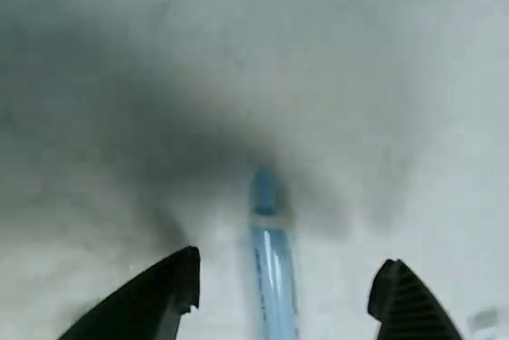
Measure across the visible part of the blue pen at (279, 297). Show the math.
Real span ~ 1.3 cm
Opposite edges: (260, 299), (295, 296)
Span in pixels = sqrt((295 - 260)**2 + (299 - 296)**2) = 35 px
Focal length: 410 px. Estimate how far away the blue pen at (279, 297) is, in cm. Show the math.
Depth = focal length * real span / span in pixels = 410 * 1.3 / 35 = 15.2 cm
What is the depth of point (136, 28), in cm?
11.6
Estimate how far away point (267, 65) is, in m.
0.125
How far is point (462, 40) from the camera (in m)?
0.132
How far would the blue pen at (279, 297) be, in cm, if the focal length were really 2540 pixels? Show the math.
Depth = focal length * real span / span in pixels = 2540 * 1.3 / 35 = 94.3 cm
